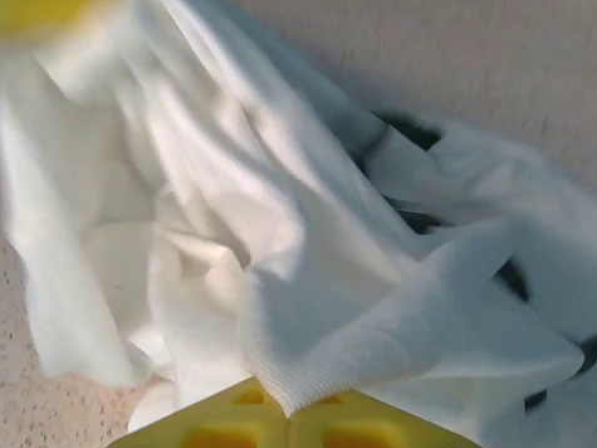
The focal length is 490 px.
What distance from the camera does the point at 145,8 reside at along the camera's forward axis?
0.155 m

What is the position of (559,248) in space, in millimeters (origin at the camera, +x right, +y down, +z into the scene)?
(160, 15, 305)

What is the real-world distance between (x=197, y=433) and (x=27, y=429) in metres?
0.296

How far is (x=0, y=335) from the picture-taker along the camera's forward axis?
0.342 m

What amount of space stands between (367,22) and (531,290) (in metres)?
0.285

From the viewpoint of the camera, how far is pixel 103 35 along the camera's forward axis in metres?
0.154

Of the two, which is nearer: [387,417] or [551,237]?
[387,417]

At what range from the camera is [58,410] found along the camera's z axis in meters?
0.305

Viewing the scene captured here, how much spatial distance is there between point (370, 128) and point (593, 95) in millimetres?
165

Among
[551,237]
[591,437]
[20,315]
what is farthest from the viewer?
[20,315]

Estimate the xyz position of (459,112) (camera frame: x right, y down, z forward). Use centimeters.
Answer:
(12.3, -8.5, 37.8)

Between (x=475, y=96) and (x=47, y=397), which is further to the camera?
(x=475, y=96)

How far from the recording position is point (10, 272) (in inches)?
14.59

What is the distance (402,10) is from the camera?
0.452 m

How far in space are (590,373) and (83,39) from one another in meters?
0.286

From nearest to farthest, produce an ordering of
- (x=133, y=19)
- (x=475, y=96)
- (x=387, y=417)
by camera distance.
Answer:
(x=387, y=417)
(x=133, y=19)
(x=475, y=96)

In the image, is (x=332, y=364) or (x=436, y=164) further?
(x=436, y=164)

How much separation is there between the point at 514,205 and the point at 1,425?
1.176 ft

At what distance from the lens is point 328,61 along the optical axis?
0.434 metres

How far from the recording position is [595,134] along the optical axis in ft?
1.139

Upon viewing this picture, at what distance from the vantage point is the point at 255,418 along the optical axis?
7.3 centimetres

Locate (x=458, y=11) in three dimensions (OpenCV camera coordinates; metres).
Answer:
(0.143, -0.190, 0.439)

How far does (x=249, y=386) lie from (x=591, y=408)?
24.3 cm
